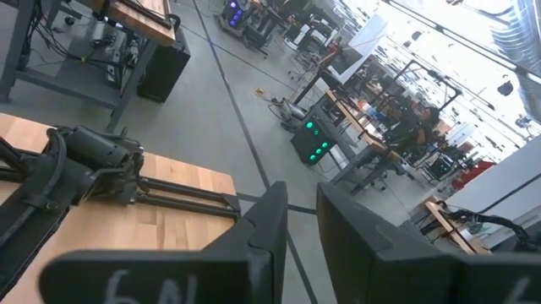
Question: How much more remote from the camera is the surface at 302,46 than the surface at 377,22, in centimetres?
Answer: 84 cm

Question: How much more remote from the camera is the surface at 281,99 than the surface at 221,87, in centimetres?
Answer: 96 cm

Question: How much more remote from the camera is the surface at 273,40 than the surface at 203,65, in centimetres?
Answer: 159 cm

Question: Please report the distance between the lens and the surface at 59,28. Measure in centimetres.
Answer: 208 cm

Question: What's the distance between the surface at 221,87 and the surface at 377,22, in centimetres?
Answer: 292 cm

Question: Work out how far the surface at 59,28 is from the surface at 273,40. Measure in centimetres.
Answer: 436 cm

